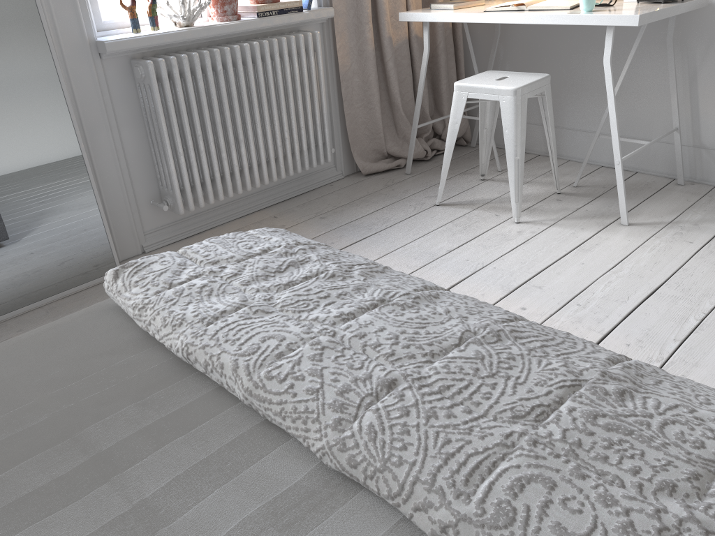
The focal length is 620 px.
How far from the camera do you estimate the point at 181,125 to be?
95.2 inches

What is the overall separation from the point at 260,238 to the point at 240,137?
5.19 feet

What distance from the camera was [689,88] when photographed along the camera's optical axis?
2.68 meters

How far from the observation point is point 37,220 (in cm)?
212

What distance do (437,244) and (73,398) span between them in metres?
1.77

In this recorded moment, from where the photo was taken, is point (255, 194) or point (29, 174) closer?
point (29, 174)

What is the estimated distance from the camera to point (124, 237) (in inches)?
96.7

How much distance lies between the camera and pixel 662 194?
2.69 meters

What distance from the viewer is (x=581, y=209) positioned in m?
2.61

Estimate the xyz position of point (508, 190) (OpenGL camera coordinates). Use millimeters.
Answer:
(702, 351, -2874)

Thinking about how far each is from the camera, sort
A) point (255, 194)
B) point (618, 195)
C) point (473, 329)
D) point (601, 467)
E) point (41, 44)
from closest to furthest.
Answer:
point (601, 467), point (473, 329), point (41, 44), point (618, 195), point (255, 194)

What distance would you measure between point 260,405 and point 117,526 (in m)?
0.18

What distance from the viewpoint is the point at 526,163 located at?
320 centimetres

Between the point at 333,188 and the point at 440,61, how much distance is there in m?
0.88

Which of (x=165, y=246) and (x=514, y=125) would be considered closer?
(x=514, y=125)

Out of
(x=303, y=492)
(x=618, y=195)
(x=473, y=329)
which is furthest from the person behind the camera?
(x=618, y=195)

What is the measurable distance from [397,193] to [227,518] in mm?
2443

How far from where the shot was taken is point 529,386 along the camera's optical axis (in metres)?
0.65

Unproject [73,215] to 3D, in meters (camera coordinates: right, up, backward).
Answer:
(-1.01, 0.18, -2.20)

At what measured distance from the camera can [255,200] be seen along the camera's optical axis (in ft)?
9.43

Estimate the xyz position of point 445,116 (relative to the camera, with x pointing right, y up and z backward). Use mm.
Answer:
(449, 764, -3176)

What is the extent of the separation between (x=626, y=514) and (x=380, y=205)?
2.37 metres

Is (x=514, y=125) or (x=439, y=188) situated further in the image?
(x=439, y=188)
